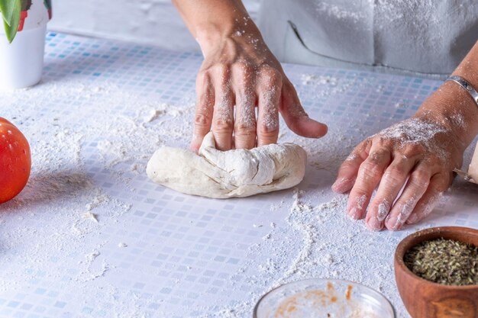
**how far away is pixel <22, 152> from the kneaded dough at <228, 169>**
21.4 centimeters

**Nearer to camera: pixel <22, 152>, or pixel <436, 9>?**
pixel <22, 152>

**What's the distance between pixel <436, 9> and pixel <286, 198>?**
36.9 centimeters

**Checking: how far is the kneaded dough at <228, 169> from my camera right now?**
118.5 centimeters

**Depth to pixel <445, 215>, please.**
116.7 centimeters

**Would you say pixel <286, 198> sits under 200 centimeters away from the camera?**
yes

